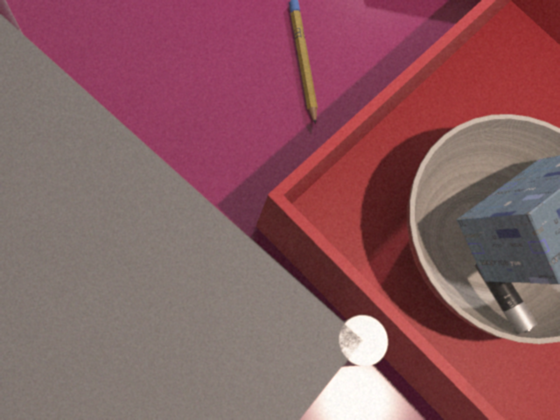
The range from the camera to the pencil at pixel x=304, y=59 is 45.3 cm.
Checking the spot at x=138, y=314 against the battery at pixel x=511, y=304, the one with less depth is the spot at x=138, y=314.
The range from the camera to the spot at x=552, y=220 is 32.5 cm.
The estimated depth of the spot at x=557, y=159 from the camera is 38.2 cm.
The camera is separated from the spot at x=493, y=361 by 41.3 cm.
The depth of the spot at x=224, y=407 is 22.7 cm.
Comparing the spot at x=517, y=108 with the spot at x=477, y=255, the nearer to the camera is the spot at x=477, y=255.
